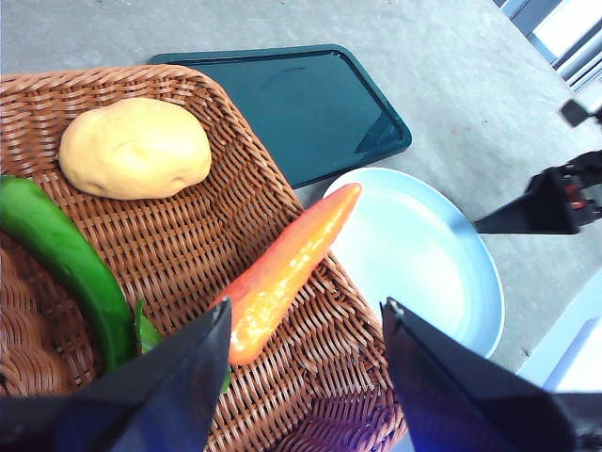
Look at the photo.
<question>How far from the spot at pixel 34,135 is the spot at pixel 386,383, in cm? Reply in plain English.</question>
<answer>The straight-line distance between the spot at pixel 386,383 and the spot at pixel 34,135 is 29 cm.</answer>
<question>From where this photo was taken, how far away is the spot at pixel 34,135, in cm? Reply in plain English.</question>
<answer>Relative to the camera, the spot at pixel 34,135 sits at a depth of 28 cm.</answer>
<question>I'm checking: the spot at pixel 245,321 further than 10 cm from the camera? Return a boolean.</question>
<answer>true</answer>
<question>Does the camera see the spot at pixel 444,104 at a greater distance than the spot at pixel 427,369? Return a boolean.</question>
<answer>true</answer>
<question>The spot at pixel 552,263 or the spot at pixel 386,383, which one's closer? Reply in plain English.</question>
<answer>Of the spot at pixel 386,383 and the spot at pixel 552,263, the shallower in depth is the spot at pixel 386,383.</answer>
<question>Find the distance between the spot at pixel 219,143 and the camera. In cm, please. Reply in plain English.</question>
<answer>The spot at pixel 219,143 lies at roughly 33 cm from the camera.</answer>
